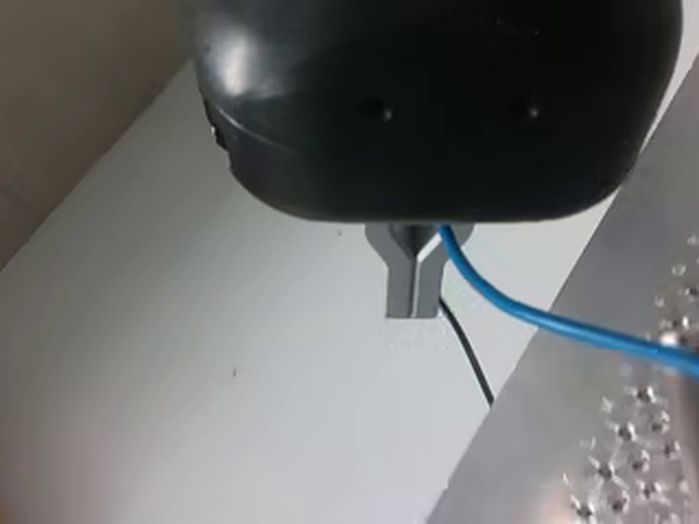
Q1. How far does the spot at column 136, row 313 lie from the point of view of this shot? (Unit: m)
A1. 1.670 m.

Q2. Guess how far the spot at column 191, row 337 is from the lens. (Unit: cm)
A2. 152.3 cm.

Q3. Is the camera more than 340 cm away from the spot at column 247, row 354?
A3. No.

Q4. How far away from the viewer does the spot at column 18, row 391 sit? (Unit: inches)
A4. 66.8 in.

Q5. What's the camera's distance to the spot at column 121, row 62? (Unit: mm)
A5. 2202 mm.

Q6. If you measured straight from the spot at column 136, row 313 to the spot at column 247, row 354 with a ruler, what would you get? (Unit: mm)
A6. 422 mm.

